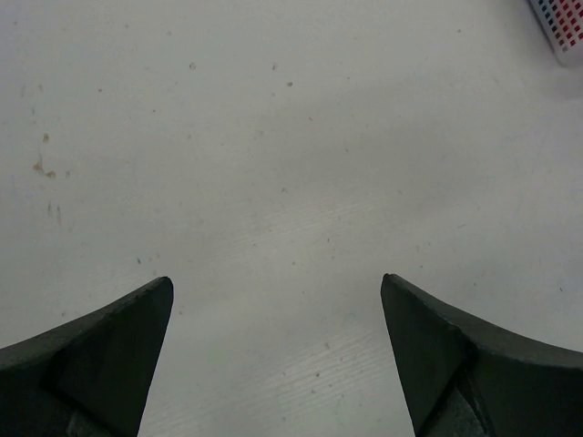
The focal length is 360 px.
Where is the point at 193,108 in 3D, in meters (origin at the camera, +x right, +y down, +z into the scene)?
(-0.111, -0.120, 0.376)

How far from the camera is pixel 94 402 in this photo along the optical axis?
0.288 ft

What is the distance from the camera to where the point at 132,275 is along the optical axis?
0.33 metres

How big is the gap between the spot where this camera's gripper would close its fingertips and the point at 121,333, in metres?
0.06

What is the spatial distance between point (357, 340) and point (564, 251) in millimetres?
283

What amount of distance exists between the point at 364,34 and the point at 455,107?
145 mm

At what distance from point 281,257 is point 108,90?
0.815 feet

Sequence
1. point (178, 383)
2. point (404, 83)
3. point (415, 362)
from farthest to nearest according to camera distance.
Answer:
point (404, 83), point (178, 383), point (415, 362)

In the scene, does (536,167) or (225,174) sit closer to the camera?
(225,174)

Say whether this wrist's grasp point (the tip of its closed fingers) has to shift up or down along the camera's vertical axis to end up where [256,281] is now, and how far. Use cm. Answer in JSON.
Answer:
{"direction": "down", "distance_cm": 3.5}

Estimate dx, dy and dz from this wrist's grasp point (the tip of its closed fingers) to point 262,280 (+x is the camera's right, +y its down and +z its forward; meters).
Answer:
(-0.026, 0.035, 0.206)

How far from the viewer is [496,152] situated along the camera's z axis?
1.426 ft

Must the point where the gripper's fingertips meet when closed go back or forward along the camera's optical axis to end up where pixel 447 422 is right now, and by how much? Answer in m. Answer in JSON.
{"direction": "back", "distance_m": 0.059}

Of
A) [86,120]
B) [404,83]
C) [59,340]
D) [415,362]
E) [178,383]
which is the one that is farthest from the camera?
[404,83]

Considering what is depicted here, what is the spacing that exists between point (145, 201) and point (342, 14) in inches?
12.81

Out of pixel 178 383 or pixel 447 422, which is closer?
pixel 447 422

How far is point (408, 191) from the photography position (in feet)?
1.32

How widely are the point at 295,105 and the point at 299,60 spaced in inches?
2.27

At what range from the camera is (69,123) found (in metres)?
0.35

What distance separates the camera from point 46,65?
1.173 ft

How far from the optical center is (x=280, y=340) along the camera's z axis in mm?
346

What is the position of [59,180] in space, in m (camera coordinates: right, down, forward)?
(-0.229, -0.039, 0.338)

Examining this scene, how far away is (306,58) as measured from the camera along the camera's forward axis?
0.41m

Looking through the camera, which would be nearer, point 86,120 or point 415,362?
point 415,362

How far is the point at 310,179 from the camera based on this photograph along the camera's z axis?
1.260ft

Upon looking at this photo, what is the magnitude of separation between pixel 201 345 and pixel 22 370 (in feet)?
0.93

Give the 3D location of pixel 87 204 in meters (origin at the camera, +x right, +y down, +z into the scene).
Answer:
(-0.202, -0.016, 0.339)
